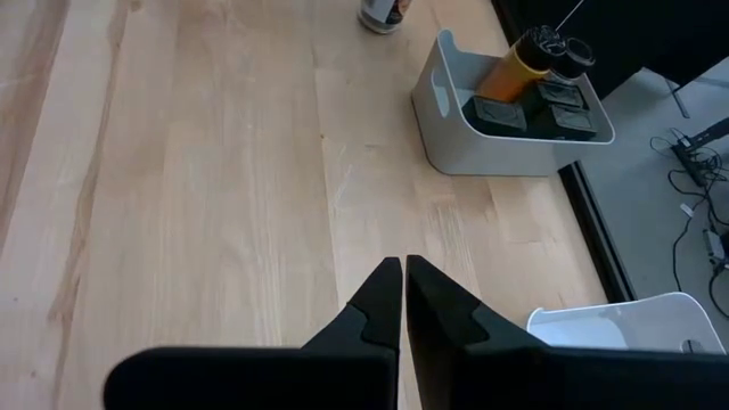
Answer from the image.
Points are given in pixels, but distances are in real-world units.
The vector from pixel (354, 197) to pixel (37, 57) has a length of 0.307 m.
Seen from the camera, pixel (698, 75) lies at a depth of 2.380 m.
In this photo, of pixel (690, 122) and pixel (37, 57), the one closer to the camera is pixel (37, 57).
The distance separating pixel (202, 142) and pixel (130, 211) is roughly 0.085 m.
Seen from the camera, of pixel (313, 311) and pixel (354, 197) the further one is pixel (354, 197).
